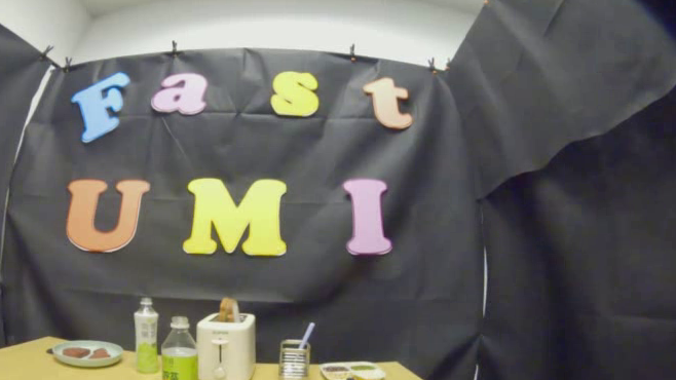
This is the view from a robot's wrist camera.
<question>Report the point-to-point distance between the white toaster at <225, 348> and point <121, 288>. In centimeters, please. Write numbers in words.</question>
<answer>Fifty-two centimetres.</answer>
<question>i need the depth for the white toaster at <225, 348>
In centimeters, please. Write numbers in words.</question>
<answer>Sixty-two centimetres.</answer>
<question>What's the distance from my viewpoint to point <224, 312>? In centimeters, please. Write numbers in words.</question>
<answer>Seventy-three centimetres.</answer>
